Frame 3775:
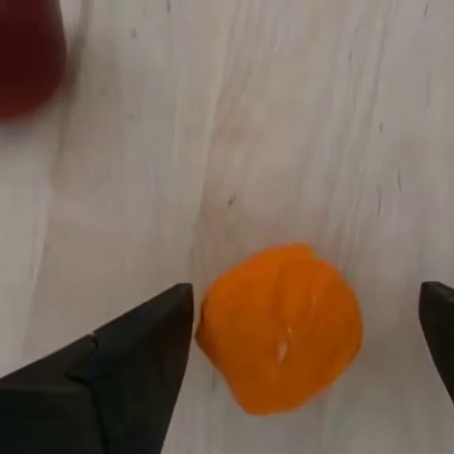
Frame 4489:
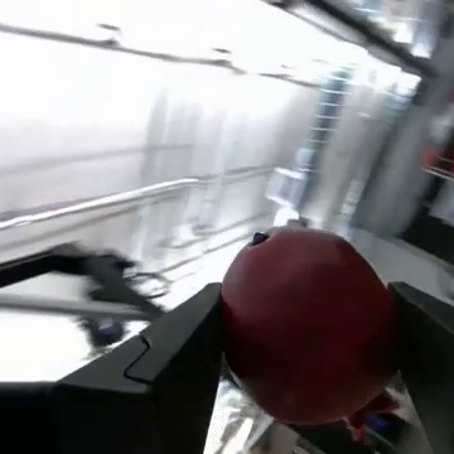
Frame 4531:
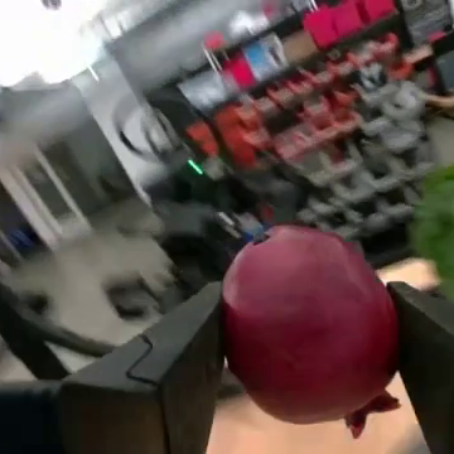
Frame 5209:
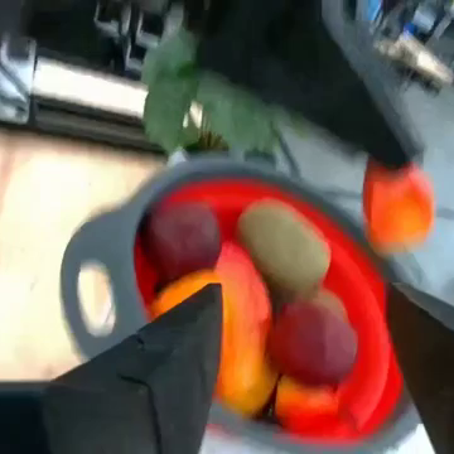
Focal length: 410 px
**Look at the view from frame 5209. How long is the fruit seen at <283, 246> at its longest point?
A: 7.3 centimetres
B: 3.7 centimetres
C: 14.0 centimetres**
A

